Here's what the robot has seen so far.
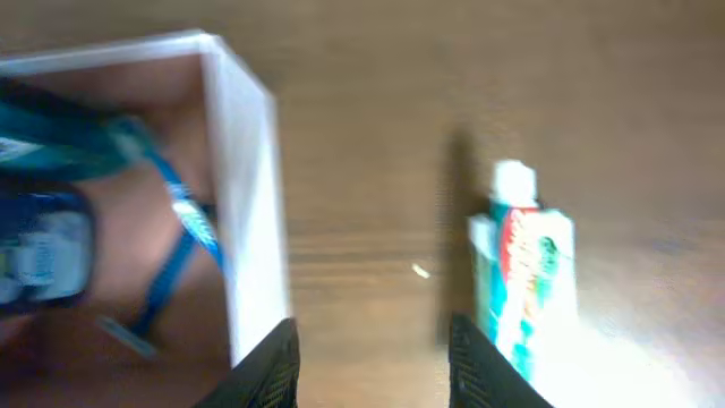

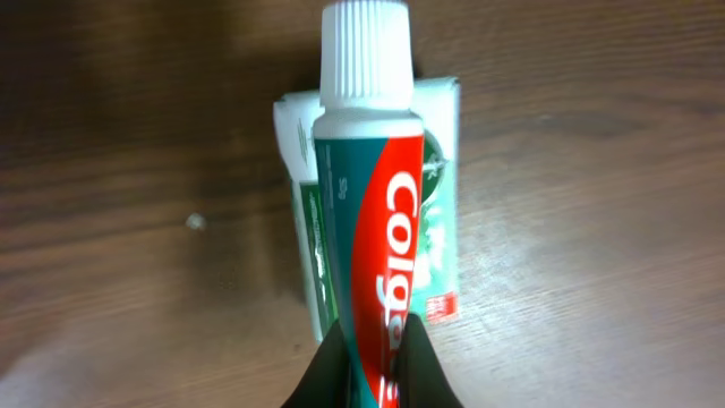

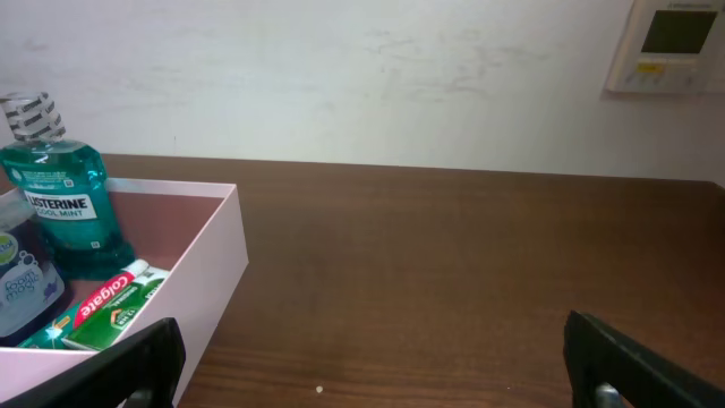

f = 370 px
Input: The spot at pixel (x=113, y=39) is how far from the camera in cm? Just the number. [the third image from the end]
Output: 28.5
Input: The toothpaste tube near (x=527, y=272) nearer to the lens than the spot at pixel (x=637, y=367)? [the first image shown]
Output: Yes
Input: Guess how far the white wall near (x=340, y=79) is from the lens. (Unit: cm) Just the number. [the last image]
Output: 56.3
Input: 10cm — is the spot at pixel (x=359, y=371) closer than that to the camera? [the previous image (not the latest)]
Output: Yes
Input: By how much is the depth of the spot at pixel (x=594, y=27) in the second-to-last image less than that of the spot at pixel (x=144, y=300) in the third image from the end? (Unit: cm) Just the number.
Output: 13.0
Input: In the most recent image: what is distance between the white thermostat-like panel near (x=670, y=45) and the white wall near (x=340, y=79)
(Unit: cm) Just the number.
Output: 45.7
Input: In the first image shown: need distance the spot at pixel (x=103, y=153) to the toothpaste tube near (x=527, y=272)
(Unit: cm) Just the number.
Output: 28.5
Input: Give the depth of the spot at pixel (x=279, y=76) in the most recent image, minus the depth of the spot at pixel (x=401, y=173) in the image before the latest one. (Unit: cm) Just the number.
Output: 49.7
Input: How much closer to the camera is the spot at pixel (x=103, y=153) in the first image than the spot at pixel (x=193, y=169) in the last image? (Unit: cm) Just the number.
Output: 34.5
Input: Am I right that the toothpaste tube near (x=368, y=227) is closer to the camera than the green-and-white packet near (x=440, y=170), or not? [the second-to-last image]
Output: Yes
